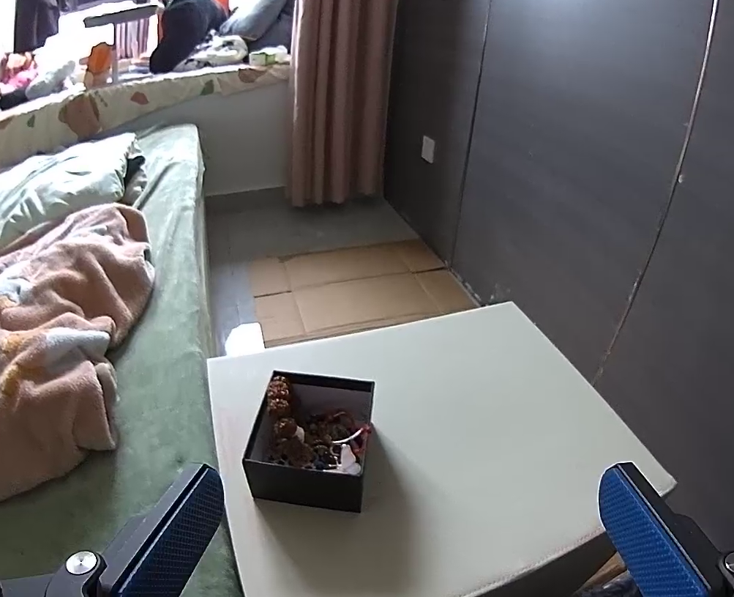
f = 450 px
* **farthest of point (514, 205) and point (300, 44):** Point (300, 44).
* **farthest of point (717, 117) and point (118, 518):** Point (717, 117).
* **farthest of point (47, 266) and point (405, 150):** Point (405, 150).
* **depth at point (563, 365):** 53.5 cm.
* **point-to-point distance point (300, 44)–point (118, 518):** 163.0 cm.
